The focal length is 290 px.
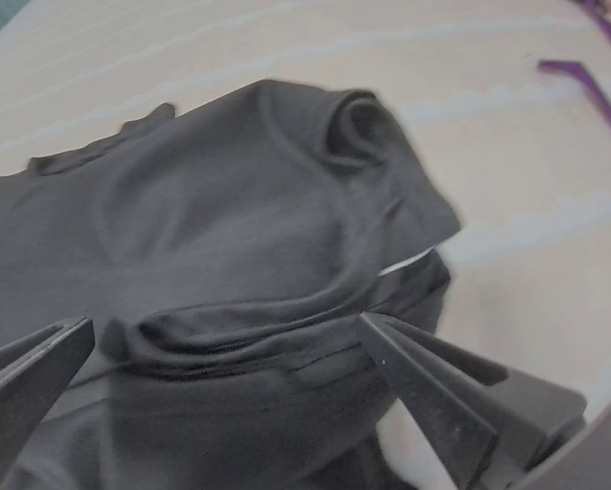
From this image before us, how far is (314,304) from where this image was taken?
110 mm

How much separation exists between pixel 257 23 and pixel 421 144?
174 mm

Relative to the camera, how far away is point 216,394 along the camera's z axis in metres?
0.098

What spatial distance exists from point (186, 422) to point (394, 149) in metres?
0.137

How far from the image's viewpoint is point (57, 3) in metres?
0.391

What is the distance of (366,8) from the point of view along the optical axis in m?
0.196

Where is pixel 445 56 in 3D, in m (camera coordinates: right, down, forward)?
(0.102, -0.117, 0.168)

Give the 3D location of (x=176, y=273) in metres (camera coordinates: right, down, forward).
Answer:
(-0.050, 0.013, 0.108)

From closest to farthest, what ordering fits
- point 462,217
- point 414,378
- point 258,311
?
point 414,378 → point 258,311 → point 462,217

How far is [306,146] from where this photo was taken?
125 millimetres

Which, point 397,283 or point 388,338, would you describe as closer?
point 388,338

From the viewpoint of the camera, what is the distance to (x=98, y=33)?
0.800ft

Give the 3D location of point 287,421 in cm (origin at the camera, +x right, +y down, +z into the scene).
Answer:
(-0.3, 6.0, 9.5)

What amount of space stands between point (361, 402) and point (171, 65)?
9.95 inches

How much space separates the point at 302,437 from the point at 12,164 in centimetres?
30.1

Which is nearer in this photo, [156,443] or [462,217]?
[156,443]

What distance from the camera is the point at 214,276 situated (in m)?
0.108

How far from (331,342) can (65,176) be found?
0.157m

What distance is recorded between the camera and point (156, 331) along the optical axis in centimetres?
10.0

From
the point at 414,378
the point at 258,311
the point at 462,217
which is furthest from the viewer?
the point at 462,217

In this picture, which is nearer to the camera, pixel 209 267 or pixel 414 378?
pixel 414 378

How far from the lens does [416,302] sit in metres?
0.112

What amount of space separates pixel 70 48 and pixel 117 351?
40.6 centimetres
